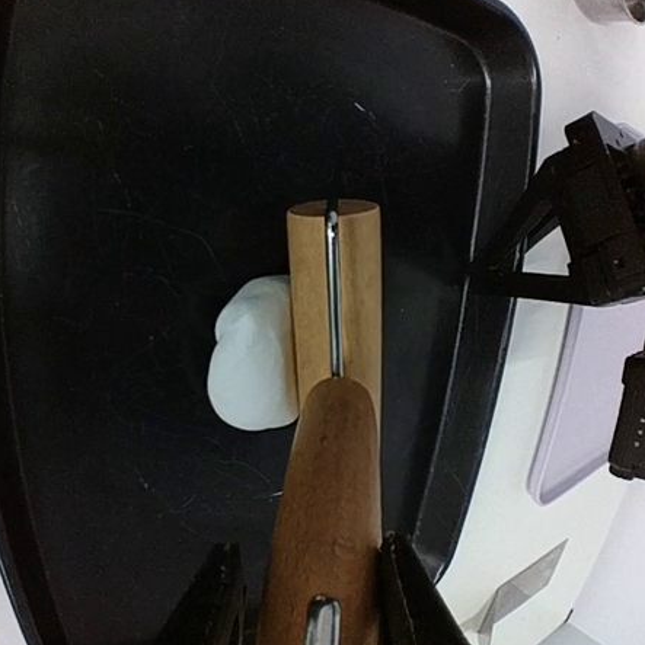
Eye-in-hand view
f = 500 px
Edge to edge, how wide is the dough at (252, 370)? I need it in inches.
1.2 in
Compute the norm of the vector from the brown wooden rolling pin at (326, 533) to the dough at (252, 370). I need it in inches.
3.4 in
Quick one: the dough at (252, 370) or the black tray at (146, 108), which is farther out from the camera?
the dough
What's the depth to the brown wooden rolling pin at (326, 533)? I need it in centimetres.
9.1 cm
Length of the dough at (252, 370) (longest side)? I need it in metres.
0.054 m
